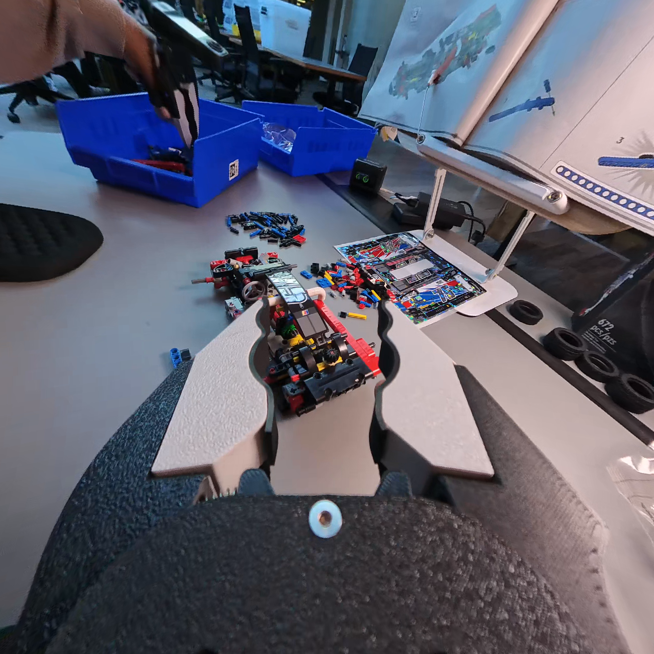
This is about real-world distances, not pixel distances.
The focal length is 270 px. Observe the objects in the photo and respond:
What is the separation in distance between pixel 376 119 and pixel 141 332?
47.3 centimetres

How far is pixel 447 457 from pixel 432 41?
55.9cm

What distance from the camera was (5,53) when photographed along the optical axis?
33.7cm

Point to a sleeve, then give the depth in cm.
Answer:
(53, 32), 35.5 cm

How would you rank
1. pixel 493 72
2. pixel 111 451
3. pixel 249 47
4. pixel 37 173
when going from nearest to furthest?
pixel 111 451
pixel 493 72
pixel 37 173
pixel 249 47

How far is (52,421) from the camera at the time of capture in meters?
0.20

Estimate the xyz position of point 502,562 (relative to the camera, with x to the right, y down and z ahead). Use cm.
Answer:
(2.8, 3.8, 4.5)

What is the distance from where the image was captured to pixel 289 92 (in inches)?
124.30

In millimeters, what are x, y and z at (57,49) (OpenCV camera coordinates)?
(-360, -370, 366)

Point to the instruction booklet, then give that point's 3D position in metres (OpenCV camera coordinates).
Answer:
(530, 71), at (0.223, -0.280, 0.301)

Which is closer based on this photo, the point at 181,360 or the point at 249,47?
the point at 181,360

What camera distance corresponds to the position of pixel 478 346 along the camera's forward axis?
35.2 cm

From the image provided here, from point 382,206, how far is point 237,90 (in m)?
4.40

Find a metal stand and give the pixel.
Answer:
[495,177]

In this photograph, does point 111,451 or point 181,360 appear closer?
point 111,451

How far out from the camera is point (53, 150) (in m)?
0.51

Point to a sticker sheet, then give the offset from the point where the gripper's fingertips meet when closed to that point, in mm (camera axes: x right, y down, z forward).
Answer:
(410,276), offset (132, -66, 281)

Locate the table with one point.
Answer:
(106,336)

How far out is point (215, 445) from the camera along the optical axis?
6.6cm

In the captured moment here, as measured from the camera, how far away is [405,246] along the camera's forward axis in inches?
19.15

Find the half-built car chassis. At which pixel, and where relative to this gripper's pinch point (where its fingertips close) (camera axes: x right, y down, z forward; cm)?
(311, 346), offset (-1.3, 3.1, 7.7)

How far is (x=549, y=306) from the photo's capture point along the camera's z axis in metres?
0.46
